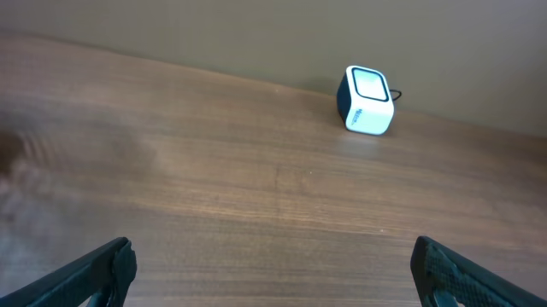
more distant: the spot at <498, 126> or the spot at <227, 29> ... the spot at <498, 126>
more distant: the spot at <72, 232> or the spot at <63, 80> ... the spot at <63, 80>
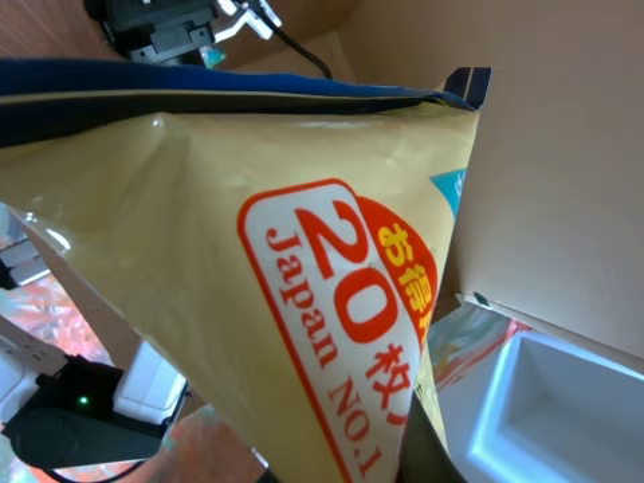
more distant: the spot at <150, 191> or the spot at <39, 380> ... the spot at <39, 380>
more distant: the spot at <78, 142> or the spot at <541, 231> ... the spot at <541, 231>
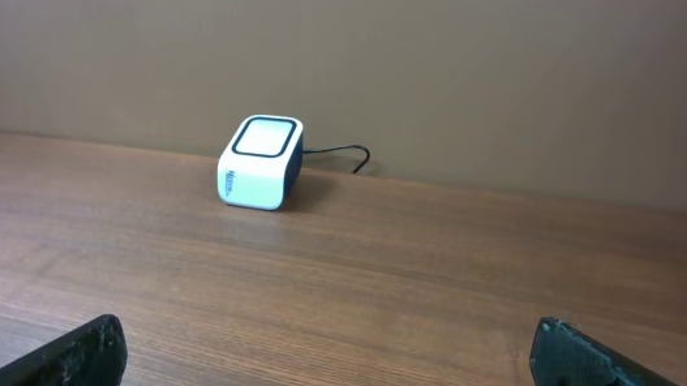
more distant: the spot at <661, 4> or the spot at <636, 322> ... the spot at <661, 4>
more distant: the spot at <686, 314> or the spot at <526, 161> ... the spot at <526, 161>
